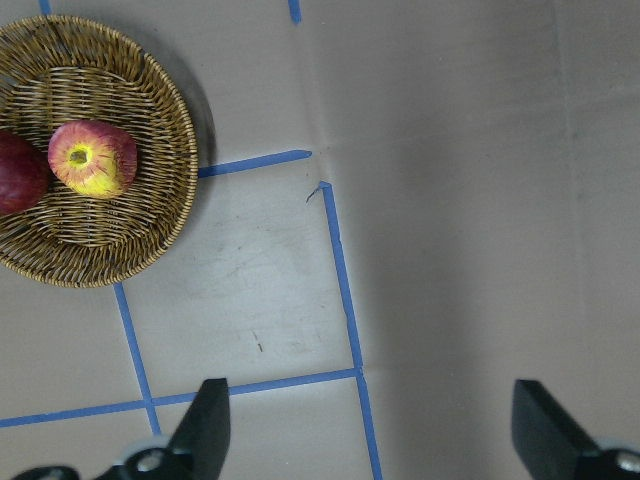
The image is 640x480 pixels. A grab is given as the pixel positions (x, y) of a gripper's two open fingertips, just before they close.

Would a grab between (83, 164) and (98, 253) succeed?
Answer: No

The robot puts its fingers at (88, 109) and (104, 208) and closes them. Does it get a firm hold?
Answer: Yes

